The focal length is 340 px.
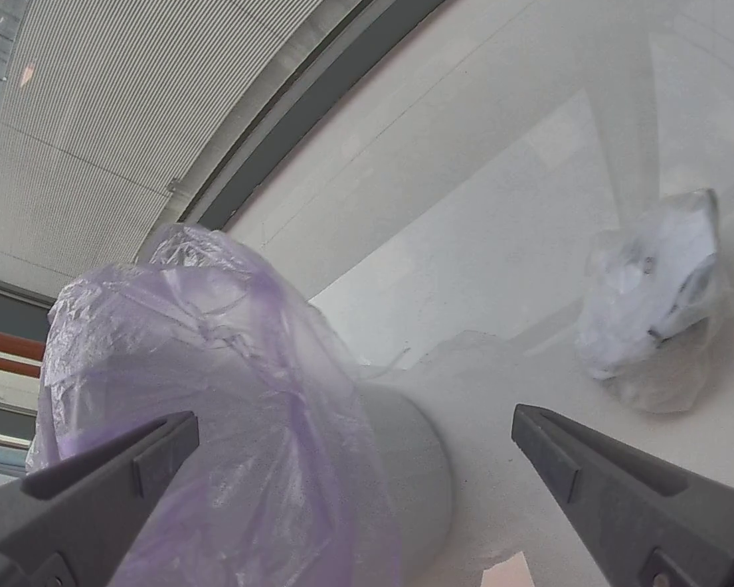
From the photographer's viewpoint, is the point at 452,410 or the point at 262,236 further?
the point at 262,236

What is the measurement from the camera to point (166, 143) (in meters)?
0.550

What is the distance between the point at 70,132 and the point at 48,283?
20.26 inches

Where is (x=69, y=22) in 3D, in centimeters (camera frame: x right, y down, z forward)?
(-45.6, -39.5, 31.5)

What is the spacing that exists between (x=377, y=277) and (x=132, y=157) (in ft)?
1.842

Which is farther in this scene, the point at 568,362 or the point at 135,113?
the point at 135,113

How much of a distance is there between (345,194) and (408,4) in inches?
11.37

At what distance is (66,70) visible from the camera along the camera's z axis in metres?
0.374

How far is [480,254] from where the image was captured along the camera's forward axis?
0.275m

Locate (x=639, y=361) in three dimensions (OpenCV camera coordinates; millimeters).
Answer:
(131, 36, 141)

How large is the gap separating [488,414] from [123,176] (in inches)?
29.19

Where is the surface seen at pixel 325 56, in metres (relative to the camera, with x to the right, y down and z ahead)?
(-0.063, -0.358, 0.450)

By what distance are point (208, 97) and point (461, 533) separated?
675mm

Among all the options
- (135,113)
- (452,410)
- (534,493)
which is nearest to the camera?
(534,493)

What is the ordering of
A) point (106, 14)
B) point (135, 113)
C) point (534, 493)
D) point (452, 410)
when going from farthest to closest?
1. point (135, 113)
2. point (106, 14)
3. point (452, 410)
4. point (534, 493)

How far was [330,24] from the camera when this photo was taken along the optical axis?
44.5 cm

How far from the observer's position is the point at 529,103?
0.879 feet

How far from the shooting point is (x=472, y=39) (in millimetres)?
328

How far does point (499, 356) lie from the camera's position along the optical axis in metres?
0.246

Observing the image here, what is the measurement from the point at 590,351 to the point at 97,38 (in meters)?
0.710

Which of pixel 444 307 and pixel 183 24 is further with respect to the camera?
pixel 183 24

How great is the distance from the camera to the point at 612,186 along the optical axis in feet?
0.691

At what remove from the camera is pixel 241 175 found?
21.99 inches
